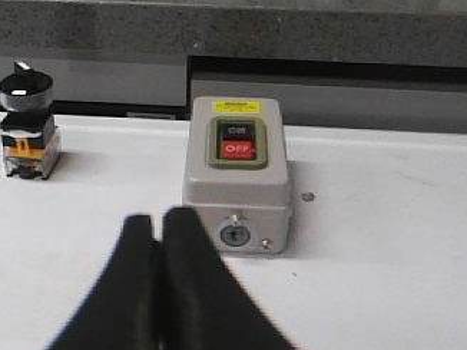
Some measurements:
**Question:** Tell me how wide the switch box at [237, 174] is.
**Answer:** roughly 0.056 m

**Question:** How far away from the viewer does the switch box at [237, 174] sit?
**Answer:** roughly 0.384 m

